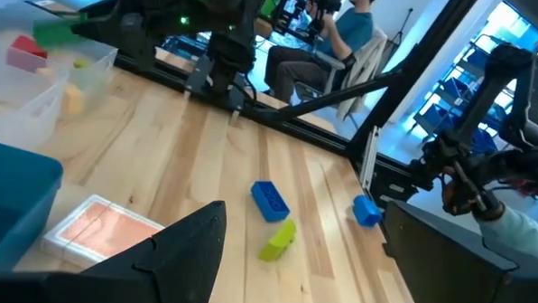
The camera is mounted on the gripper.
The blue brick seen at (269, 201) lies ahead of the gripper tips, along the gripper axis, by 29.3 centimeters.
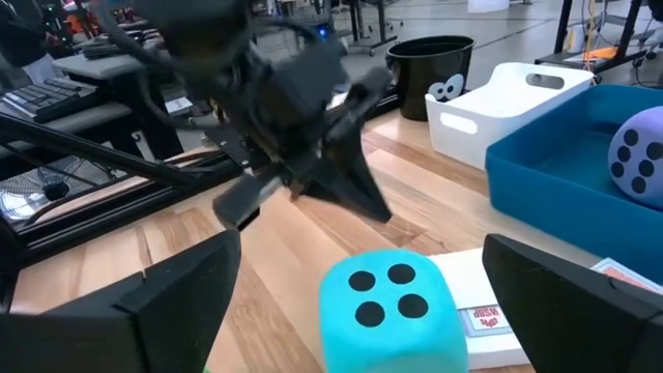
The die seen at (390, 317) lies ahead of the gripper tips, along the gripper axis, by 5.6 centimeters.
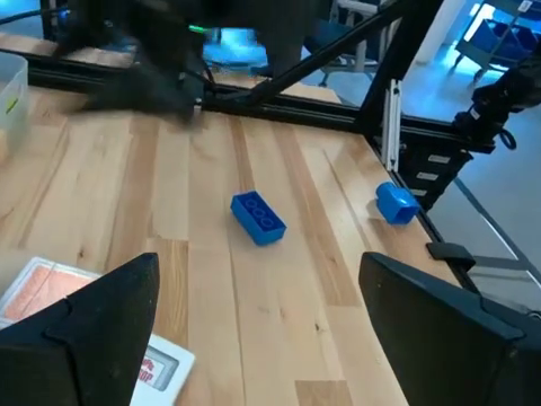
The blue brick seen at (256, 215) lies ahead of the gripper tips, along the gripper axis, by 28.1 centimeters.
